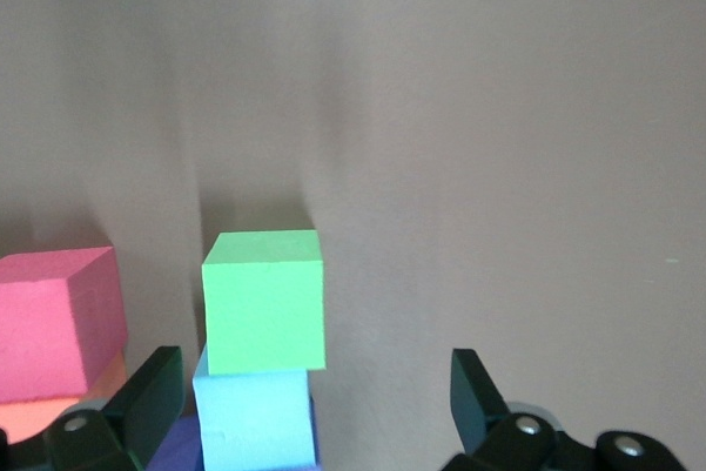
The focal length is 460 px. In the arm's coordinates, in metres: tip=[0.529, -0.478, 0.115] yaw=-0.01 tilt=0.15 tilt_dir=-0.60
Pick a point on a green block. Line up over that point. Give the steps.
Green block: at (264, 298)
Going straight down, the gripper lands at: (309, 309)
Error right in the image ≈ -0.021 m
Error up in the image ≈ 0.007 m
Image right, in the arm's axes = (cos(yaw), sin(yaw)) = (cos(-0.01), sin(-0.01)) = (1.000, -0.010)
Image up, in the arm's axes = (-sin(yaw), cos(yaw)) = (0.010, 1.000)
Move = error right × image right + error up × image up = -0.021 × (1.000, -0.010) + 0.007 × (0.010, 1.000) = (-0.021, 0.007) m
Target = tip + move = (0.529, -0.478) + (-0.021, 0.007) = (0.508, -0.471) m
Length of the move = √((-0.021)² + 0.007²) = 0.022 m
Lined up before the move (within 0.02 m)? 0.022 ≥ 0.02, so no
